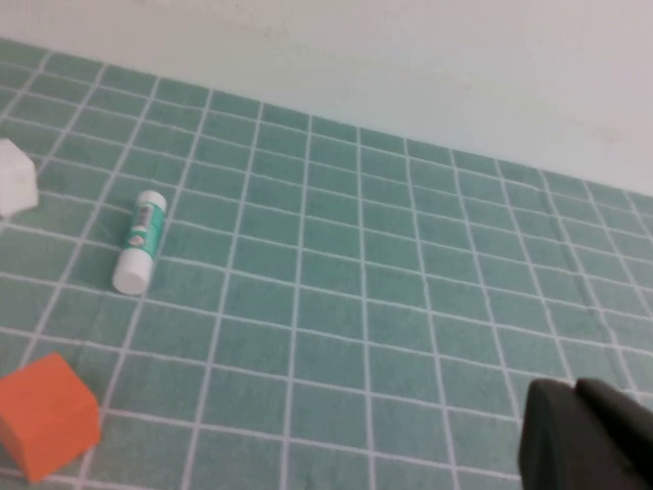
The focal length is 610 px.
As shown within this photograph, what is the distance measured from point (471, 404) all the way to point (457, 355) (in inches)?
1.51

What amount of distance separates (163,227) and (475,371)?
0.236 metres

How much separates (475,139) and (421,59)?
4.09 inches

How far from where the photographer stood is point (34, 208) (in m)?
0.416

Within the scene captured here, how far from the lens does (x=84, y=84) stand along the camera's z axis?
0.544m

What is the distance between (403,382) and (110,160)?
0.277m

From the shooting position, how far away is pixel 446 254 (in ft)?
1.630

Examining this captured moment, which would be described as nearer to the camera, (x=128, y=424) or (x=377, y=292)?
(x=128, y=424)

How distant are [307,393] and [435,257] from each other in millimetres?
180

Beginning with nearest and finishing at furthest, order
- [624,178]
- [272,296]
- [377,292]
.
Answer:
[272,296]
[377,292]
[624,178]

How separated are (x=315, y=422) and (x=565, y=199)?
0.388m

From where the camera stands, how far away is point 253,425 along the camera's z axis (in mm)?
338

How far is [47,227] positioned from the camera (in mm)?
408

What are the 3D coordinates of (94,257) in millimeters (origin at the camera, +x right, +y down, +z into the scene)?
(-145, 3, 398)

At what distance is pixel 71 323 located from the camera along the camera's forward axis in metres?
0.358

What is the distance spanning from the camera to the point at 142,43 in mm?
571

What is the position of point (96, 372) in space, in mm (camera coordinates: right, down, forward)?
(-121, 65, 338)

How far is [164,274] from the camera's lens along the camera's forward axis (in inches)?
15.88

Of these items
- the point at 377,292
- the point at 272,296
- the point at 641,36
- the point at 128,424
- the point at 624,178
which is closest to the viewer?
the point at 128,424

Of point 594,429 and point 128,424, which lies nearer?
point 594,429

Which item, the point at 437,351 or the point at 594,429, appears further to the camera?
the point at 437,351

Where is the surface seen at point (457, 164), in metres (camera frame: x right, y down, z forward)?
(0.136, -0.087, 0.607)

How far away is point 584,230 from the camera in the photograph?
577 millimetres
